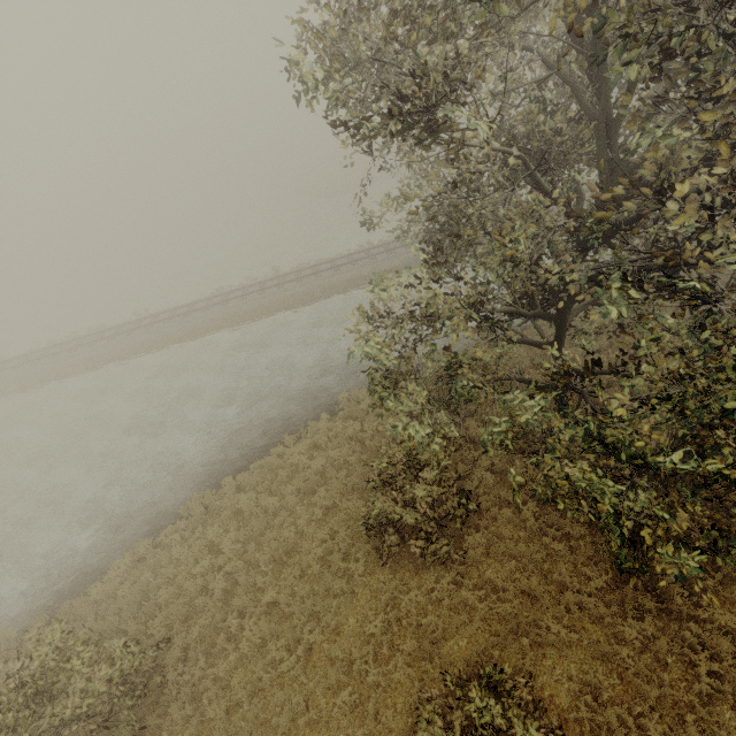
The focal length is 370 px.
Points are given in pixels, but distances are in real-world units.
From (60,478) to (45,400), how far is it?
32.2ft

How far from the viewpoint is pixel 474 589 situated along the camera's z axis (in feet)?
30.5

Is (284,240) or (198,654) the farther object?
(284,240)

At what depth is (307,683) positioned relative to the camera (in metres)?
8.34

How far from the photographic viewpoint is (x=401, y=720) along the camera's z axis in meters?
7.70

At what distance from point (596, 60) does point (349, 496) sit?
11.5 m

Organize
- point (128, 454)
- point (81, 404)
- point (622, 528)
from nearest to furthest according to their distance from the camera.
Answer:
point (622, 528) < point (128, 454) < point (81, 404)

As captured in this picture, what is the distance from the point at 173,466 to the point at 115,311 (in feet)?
86.3

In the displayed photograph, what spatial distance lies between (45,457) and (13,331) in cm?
2961

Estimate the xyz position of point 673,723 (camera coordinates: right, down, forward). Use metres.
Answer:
(5.65, 6.59, 6.81)

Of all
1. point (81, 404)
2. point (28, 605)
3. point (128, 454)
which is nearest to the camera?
point (28, 605)

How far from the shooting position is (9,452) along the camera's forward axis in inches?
782

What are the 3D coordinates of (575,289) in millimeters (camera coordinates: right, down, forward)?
(4473, -1697, 7930)

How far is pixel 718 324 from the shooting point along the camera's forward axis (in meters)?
4.85

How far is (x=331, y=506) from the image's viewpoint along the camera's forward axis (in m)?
12.2

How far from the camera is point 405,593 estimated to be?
30.3ft

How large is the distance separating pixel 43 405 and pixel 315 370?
1853cm

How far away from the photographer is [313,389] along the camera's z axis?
693 inches

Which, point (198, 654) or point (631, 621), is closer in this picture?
point (631, 621)

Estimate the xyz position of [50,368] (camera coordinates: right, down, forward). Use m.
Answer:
(-22.05, 0.04, 25.52)

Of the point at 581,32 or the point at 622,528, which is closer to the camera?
the point at 581,32
